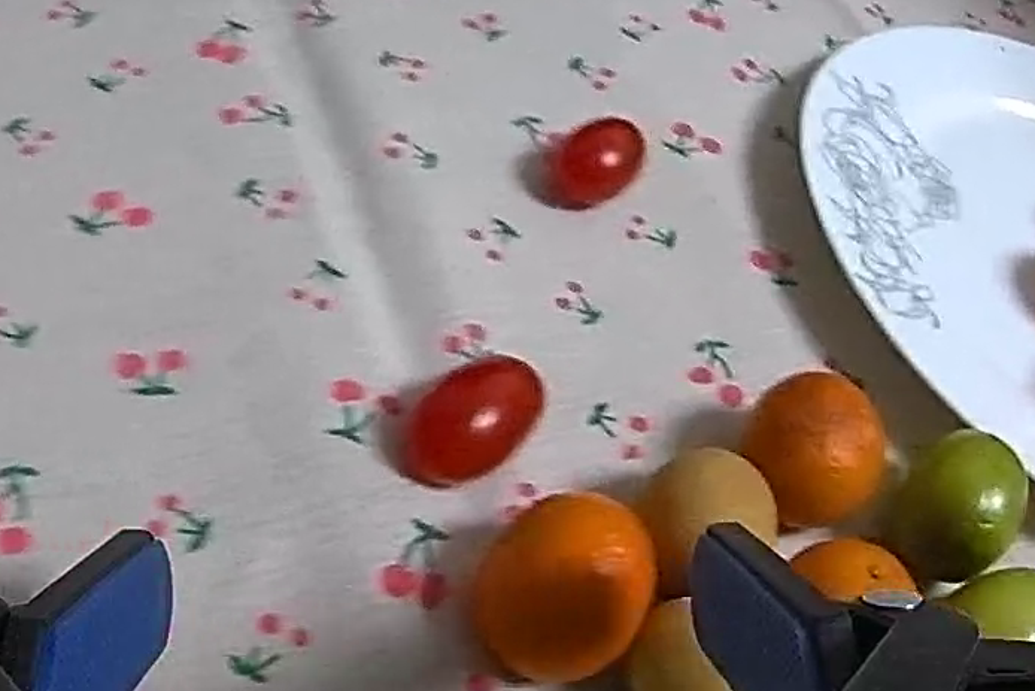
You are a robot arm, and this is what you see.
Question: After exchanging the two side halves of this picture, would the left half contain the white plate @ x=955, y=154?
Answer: yes

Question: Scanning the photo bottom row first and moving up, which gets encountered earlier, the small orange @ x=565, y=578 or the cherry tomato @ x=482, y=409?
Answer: the small orange

